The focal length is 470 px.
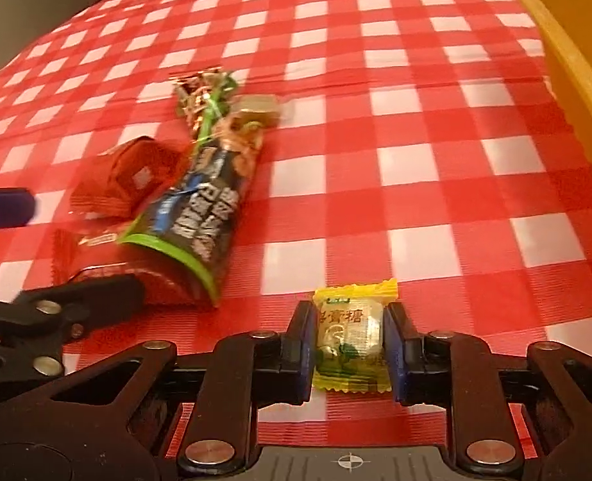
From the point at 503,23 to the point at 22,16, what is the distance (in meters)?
2.558

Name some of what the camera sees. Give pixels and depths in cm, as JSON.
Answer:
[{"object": "small yellow candy", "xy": [349, 336], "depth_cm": 13.2}, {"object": "desk", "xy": [415, 25], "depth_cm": 33.2}]

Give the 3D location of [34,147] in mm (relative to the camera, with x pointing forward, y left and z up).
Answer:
(322, 202, 66)

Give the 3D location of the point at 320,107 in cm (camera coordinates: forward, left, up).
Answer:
(27.8, -1.4, 7.9)

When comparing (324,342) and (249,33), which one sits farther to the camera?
(249,33)

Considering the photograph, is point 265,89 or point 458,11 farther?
point 458,11

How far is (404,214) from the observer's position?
0.695 ft

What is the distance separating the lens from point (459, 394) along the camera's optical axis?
0.073 metres

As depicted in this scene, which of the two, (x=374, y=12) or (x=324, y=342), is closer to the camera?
(x=324, y=342)

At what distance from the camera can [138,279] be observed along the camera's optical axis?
18.2cm

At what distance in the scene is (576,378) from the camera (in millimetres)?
76

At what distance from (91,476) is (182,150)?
226mm

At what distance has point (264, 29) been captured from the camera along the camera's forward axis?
377 mm

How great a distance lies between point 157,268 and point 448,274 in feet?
0.384

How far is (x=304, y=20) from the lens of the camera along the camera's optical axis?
37.2cm

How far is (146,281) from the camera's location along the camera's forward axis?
7.42 inches

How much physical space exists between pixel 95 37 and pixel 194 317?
400 millimetres

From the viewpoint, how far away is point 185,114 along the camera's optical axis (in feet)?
0.945
